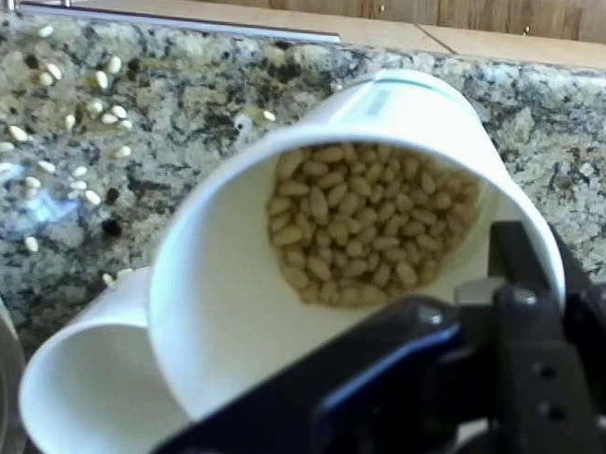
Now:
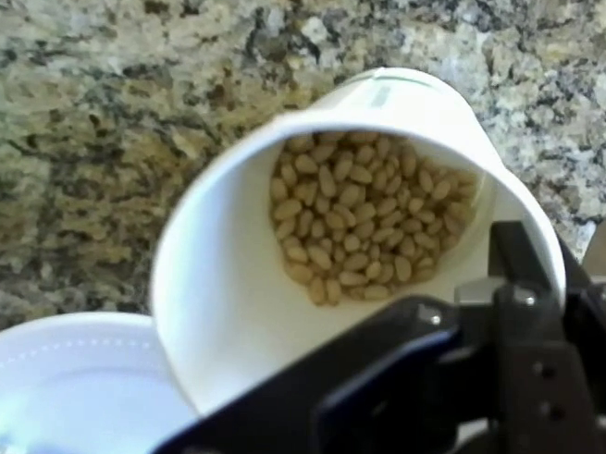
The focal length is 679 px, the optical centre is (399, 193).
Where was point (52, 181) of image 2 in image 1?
hidden
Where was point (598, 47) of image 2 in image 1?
out of view
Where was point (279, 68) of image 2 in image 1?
[568, 192]
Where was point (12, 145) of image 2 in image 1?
hidden
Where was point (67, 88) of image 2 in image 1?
hidden
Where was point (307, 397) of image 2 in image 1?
on the gripper
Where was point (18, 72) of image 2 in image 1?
hidden
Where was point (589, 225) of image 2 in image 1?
out of view
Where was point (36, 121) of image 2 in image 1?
hidden
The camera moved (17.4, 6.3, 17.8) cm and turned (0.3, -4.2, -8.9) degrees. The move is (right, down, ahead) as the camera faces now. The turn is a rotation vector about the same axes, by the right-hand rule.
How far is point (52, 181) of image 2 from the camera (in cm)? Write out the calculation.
In image 1: hidden, so can't triangulate
Depth by eye ≈ 24.7 cm
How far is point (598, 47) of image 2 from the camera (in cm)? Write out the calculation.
In image 1: out of view, so can't triangulate
Depth by eye ≈ 22.9 cm
